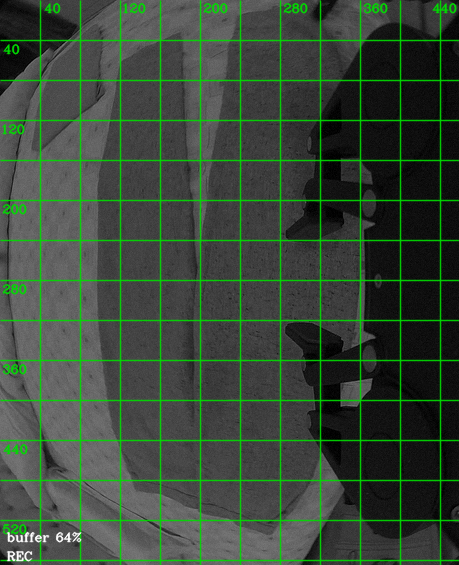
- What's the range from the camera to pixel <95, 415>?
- About 0.429 metres
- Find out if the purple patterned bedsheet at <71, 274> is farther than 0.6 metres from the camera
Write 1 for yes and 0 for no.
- 0
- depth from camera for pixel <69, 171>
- About 0.379 metres
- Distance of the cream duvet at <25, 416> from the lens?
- About 0.567 metres
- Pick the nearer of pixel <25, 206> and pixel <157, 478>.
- Pixel <157, 478>
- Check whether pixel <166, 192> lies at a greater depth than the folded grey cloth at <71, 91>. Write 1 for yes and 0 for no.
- 0
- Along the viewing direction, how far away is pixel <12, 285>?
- About 0.534 metres
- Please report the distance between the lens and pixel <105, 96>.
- About 0.331 metres
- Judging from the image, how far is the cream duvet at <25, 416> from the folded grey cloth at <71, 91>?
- About 0.912 metres
